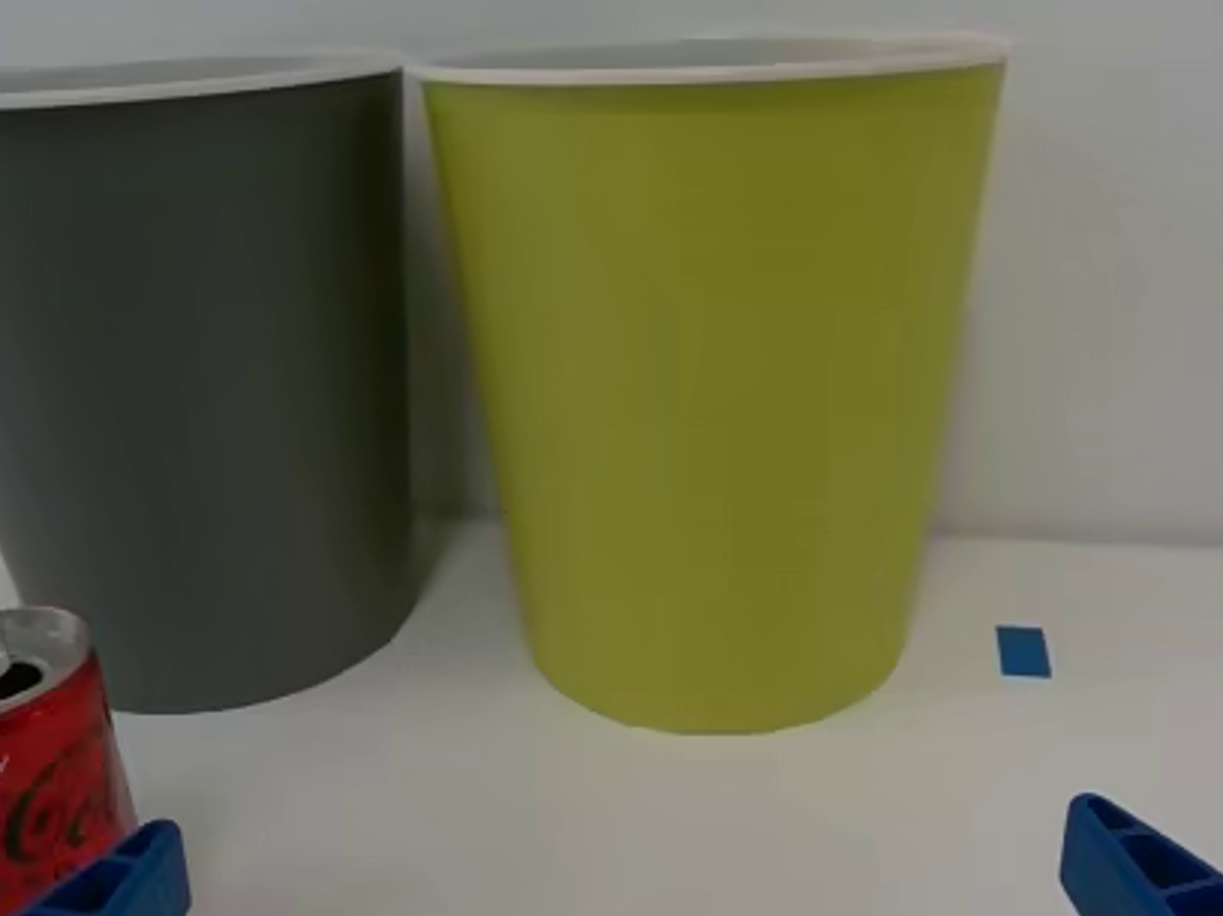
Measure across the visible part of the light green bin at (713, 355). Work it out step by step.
True size ≈ 27.9 cm
Opposite edges: (710, 42), (751, 728)
Size in pixels = sqrt((751 - 710)^2 + (728 - 42)^2) = 687 px
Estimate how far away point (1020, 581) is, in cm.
52.8
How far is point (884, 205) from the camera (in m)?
0.347
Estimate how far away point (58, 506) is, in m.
0.417
